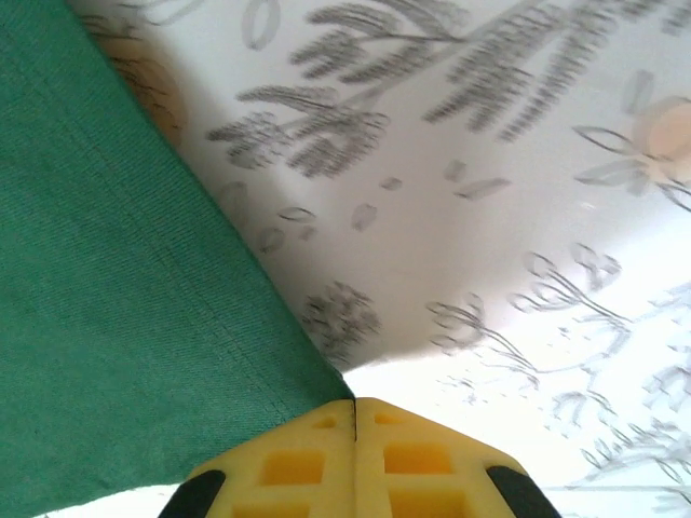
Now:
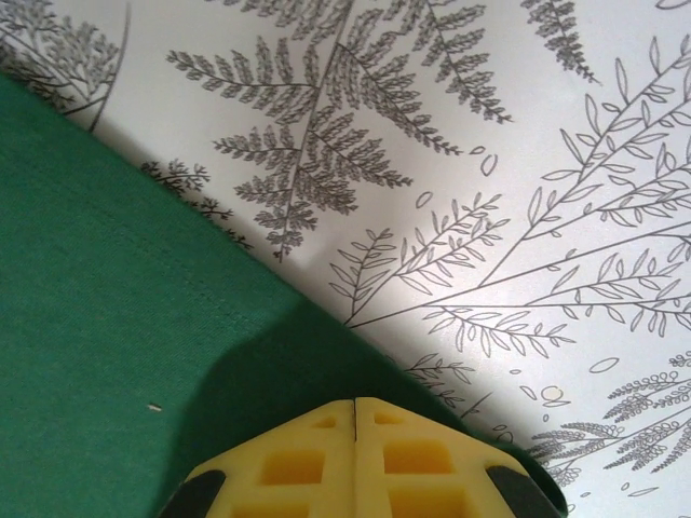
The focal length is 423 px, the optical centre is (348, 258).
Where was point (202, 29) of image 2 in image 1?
out of view
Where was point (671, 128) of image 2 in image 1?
out of view
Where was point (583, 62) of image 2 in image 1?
out of view
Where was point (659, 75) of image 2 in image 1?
out of view
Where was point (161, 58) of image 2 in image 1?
out of view
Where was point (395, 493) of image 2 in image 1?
on the gripper
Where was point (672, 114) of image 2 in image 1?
out of view
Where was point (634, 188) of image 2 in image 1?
out of view
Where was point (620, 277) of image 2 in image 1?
out of view
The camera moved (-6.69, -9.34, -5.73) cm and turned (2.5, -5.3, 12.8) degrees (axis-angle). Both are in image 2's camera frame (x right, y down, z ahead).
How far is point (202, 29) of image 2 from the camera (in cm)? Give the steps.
Same point in image 1: out of view, so can't triangulate
Estimated depth ≈ 9.1 cm
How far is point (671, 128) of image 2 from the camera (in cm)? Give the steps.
Same point in image 1: out of view, so can't triangulate
Estimated depth ≈ 9.0 cm
